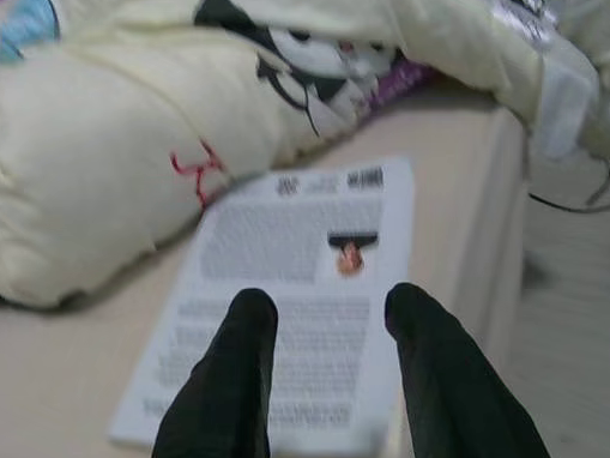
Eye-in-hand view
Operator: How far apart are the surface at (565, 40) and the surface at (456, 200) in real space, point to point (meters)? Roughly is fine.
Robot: approximately 0.19 meters
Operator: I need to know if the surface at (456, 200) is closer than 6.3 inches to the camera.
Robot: no
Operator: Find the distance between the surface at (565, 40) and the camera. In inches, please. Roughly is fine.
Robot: approximately 16 inches
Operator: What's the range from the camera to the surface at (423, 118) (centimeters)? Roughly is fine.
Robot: approximately 40 centimeters
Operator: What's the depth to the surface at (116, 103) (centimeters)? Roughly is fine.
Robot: approximately 28 centimeters
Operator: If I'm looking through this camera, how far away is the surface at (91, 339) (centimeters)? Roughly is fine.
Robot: approximately 29 centimeters
